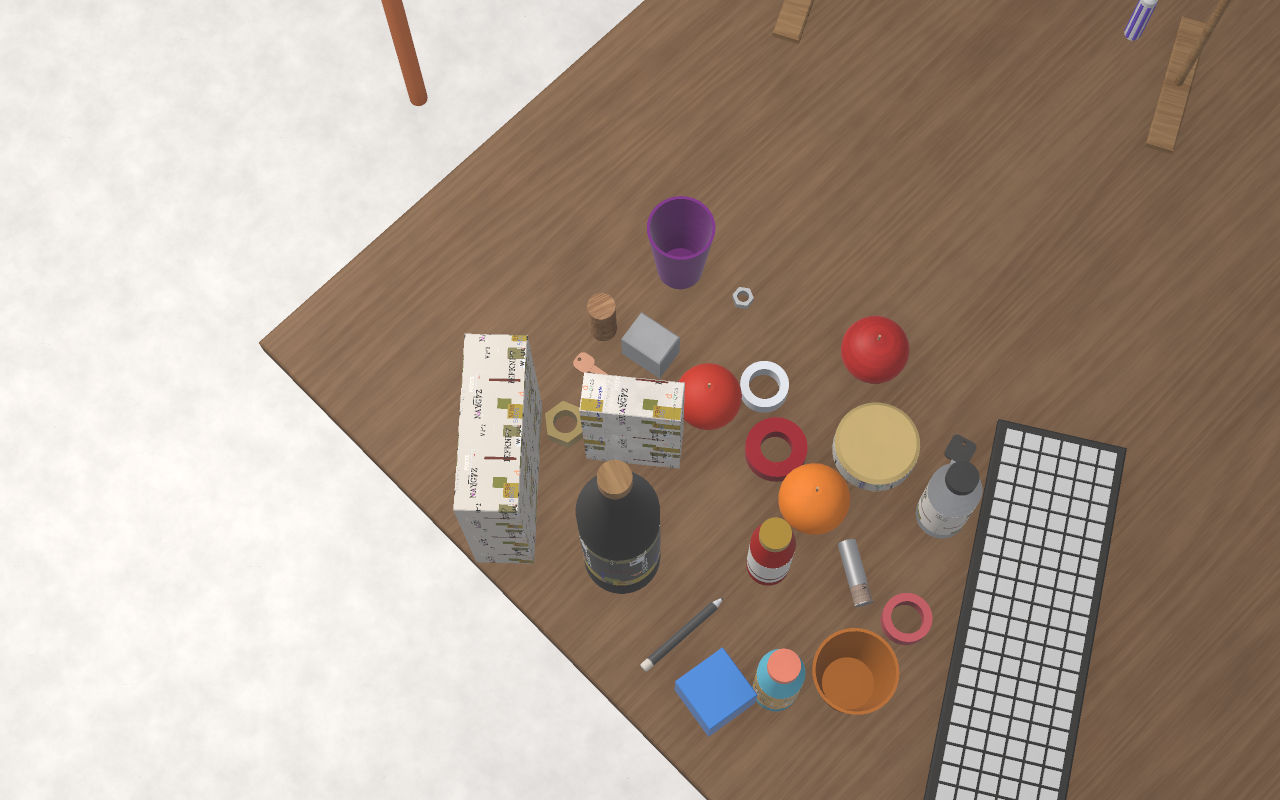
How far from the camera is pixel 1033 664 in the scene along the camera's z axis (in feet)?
5.776

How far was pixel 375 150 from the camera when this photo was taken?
109.92 inches

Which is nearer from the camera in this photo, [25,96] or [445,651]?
[445,651]

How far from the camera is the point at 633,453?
1806 mm

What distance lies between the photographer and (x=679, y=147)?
1.949 m

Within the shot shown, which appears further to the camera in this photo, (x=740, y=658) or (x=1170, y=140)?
(x=1170, y=140)

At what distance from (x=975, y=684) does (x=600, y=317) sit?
1.682 ft

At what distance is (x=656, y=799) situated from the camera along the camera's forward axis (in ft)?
8.177

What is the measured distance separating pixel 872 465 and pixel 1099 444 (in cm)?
23.3

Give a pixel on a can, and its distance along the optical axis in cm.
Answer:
(876, 446), 181.0 cm

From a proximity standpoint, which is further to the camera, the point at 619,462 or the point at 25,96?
the point at 25,96

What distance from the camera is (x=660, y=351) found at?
1.829m

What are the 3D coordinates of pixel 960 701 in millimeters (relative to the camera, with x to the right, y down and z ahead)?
(307, 289, 1751)

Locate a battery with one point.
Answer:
(855, 572)

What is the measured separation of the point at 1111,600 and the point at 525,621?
1.001m

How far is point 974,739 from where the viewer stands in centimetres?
174.0

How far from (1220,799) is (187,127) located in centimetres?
182.9

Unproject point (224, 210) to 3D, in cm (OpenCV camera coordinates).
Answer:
(-62.9, -28.7, 276.5)

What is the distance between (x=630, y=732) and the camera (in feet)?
8.269
